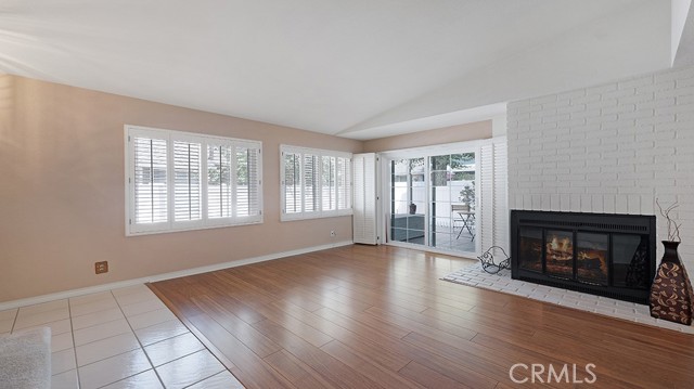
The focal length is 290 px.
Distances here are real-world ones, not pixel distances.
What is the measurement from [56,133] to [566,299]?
5727 mm

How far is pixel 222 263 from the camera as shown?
4316mm

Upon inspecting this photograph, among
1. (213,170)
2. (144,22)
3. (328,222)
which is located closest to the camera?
(144,22)

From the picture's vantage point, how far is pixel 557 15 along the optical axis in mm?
2932

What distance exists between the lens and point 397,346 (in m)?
2.14

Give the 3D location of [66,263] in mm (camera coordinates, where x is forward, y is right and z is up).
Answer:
(3145, -3078, -762)

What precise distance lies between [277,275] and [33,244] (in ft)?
8.44

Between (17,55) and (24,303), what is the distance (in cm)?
243

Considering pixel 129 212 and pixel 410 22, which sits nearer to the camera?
pixel 410 22

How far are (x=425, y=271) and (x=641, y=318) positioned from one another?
2.14 m

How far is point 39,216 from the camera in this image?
9.89 ft

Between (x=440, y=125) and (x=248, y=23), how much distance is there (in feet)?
11.3

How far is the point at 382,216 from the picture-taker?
6090 mm

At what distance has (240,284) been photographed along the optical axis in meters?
3.58

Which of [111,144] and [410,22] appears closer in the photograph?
[410,22]

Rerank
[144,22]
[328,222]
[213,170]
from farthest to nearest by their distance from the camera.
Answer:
[328,222] → [213,170] → [144,22]

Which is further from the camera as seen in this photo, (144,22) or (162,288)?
(162,288)

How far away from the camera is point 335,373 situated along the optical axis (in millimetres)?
1845

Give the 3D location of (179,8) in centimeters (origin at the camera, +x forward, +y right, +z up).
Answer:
(228, -133, 148)

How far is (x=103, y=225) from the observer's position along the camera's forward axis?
3.36 meters

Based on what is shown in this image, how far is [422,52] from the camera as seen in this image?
130 inches

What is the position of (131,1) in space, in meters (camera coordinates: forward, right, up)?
(2.16, -1.62, 1.45)

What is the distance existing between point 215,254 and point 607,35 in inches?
215
